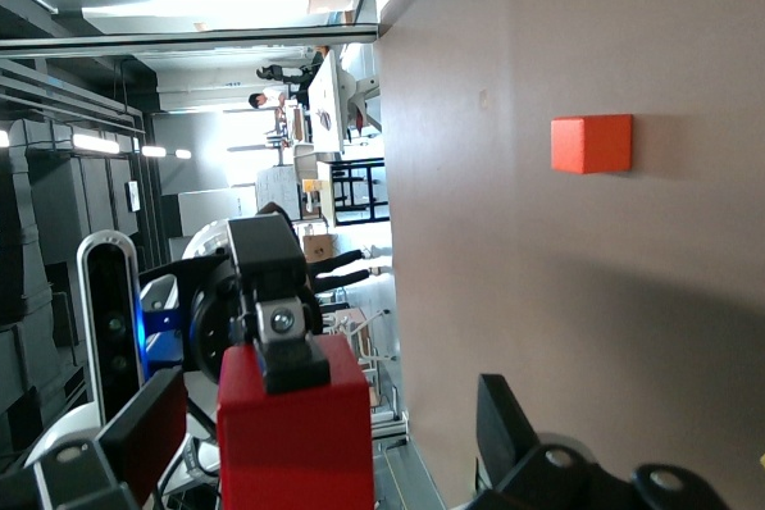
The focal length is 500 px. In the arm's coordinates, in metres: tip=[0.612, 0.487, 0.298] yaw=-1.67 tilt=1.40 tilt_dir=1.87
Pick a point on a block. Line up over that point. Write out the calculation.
Block: at (296, 446)
Spot straight below the gripper: (335, 385)
Error right in the image ≈ 0.015 m (measured in the arm's xy plane; from this camera angle, the point appears left of the landing spot)
Error up in the image ≈ -0.007 m
Image right, in the arm's axes = (cos(yaw), sin(yaw)) = (cos(-1.67), sin(-1.67)) = (-0.099, -0.995)
Image up, in the arm's axes = (-sin(yaw), cos(yaw)) = (0.995, -0.099)
Move = error right × image right + error up × image up = 0.015 × (-0.099, -0.995) + (-0.007) × (0.995, -0.099) = (-0.008, -0.014) m
Target = tip + move = (0.612, 0.487) + (-0.008, -0.014) = (0.604, 0.473) m
Distance to move = √((-0.008)² + (-0.014)²) = 0.016 m
Lined up to begin with (within 0.02 m)? 0.016 < 0.02, so yes
